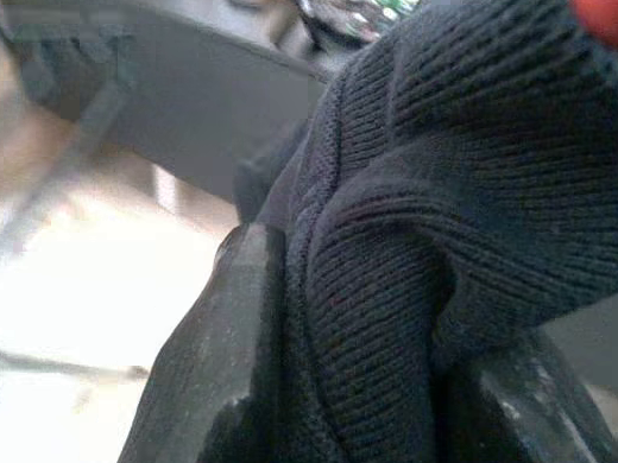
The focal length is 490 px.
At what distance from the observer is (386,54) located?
67 millimetres

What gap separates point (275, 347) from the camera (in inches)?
2.38

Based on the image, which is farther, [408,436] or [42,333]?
[42,333]

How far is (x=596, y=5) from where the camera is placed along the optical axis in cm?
4.9

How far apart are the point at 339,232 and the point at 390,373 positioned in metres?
0.019

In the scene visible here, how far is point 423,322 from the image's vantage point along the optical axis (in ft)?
0.198

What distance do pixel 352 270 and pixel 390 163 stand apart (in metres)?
0.015

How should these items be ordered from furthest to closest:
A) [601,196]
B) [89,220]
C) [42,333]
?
1. [89,220]
2. [42,333]
3. [601,196]

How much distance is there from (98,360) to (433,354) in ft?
2.911

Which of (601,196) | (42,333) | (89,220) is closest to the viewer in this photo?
(601,196)

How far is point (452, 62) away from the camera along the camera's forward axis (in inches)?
2.15

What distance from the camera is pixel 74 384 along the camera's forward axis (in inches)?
31.62

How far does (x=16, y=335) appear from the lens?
2.804 feet

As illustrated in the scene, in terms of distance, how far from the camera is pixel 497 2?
53 millimetres

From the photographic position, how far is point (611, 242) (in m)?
0.052

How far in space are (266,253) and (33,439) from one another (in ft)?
2.743

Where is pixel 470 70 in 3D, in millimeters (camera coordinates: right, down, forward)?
(18, -18, 53)

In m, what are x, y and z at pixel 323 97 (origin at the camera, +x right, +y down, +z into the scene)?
(0.003, -0.022, 0.080)

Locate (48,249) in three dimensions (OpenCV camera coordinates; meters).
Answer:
(-0.545, 0.039, 1.006)

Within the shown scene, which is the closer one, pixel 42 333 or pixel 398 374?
pixel 398 374

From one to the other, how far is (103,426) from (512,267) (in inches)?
32.94

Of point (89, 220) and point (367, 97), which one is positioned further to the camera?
point (89, 220)

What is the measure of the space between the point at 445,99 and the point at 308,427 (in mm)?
45
